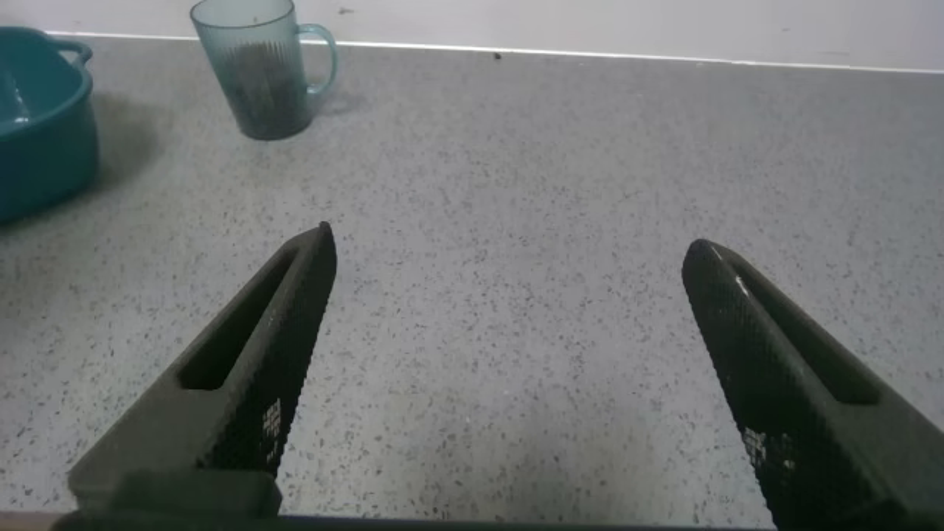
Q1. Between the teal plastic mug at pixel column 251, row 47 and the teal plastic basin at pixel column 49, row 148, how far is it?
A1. 16.6 cm

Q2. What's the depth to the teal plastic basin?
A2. 34.7 cm

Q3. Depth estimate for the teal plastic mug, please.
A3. 39.7 cm

